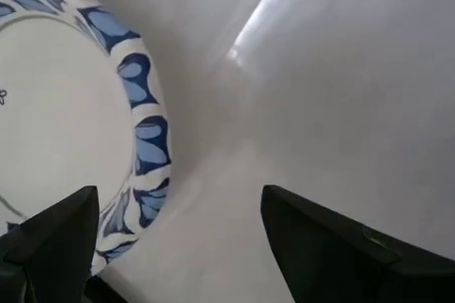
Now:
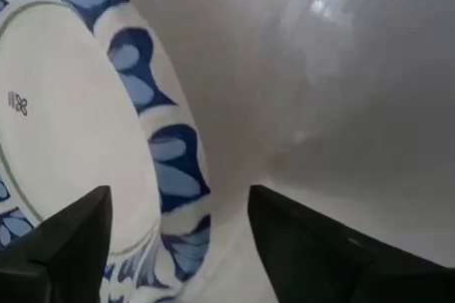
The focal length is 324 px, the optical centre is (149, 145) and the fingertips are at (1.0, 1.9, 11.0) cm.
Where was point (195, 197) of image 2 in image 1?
[162, 165]
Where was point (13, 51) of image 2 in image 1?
[4, 49]
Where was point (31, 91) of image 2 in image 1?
[14, 85]
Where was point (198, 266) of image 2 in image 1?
[155, 214]
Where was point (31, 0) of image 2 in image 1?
[37, 13]
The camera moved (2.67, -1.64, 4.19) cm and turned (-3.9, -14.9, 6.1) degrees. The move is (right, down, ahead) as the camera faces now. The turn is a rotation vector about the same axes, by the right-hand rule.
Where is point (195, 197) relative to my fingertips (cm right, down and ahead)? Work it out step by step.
In image 1: (162, 165)
Lens distortion: small
With the camera's turn undone = (162, 165) rotated by (3.9, 14.9, -6.1) degrees = (250, 137)
Parallax in y = 137 - 197 = -60 px
Pixels from centre = 137 - 145 = -8 px
Depth = (focal length * move down - pixels from centre * move ahead) / parallax = (324 * (-1.64) - (-8) * 4.19) / (-60) = (-531.36 - (-33.52)) / (-60) = -497.84 / (-60) = 8.3 cm
Right of the camera = (x - centre x) * depth / focal length = (195 - 149) * 8.3 / 324 = 1.2 cm
Down from the camera = (y - centre y) * depth / focal length = (197 - 145) * 8.3 / 324 = 1.3 cm
Offset = (right, down, depth) - fingertips = (1.2, 1.3, 8.3) - (1.0, 1.9, 11.0) = (0.2, -0.6, -2.7) cm
Between the fingers? maybe
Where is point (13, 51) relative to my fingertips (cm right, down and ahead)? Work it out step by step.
In image 1: (4, 49)
Lens distortion: small
With the camera's turn undone = (4, 49) rotated by (3.9, 14.9, -6.1) degrees = (85, 44)
Parallax in x = 85 - 13 = 72 px
Pixels from centre = 85 - 149 = -64 px
Depth = (focal length * move right - pixels from centre * move ahead) / parallax = (324 * 2.67 - (-64) * 4.19) / 72 = (865.08 - (-268.16)) / 72 = 1133.24 / 72 = 15.7 cm
Right of the camera = (x - centre x) * depth / focal length = (13 - 149) * 15.7 / 324 = -6.6 cm
Down from the camera = (y - centre y) * depth / focal length = (51 - 145) * 15.7 / 324 = -4.6 cm
Offset = (right, down, depth) - fingertips = (-6.6, -4.6, 15.7) - (1.0, 1.9, 11.0) = (-7.6, -6.5, 4.7) cm
Between the fingers? no
